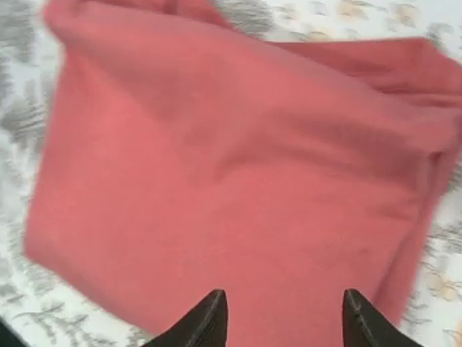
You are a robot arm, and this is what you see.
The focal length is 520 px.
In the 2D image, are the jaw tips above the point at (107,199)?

No.

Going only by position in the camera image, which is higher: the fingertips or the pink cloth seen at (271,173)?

The pink cloth seen at (271,173).

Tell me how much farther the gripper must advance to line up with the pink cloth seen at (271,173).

Approximately 5.1 in.

